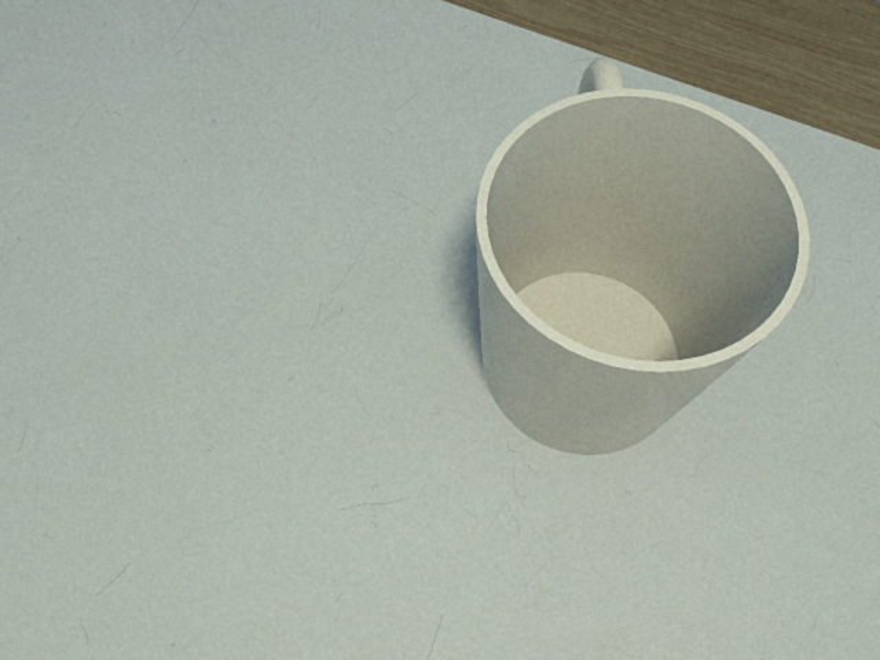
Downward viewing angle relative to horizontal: 65 degrees
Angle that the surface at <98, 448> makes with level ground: 0 degrees
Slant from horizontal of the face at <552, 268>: 85 degrees
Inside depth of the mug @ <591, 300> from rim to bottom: 99mm
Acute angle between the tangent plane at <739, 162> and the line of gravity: 3 degrees
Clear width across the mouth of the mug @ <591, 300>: 87mm
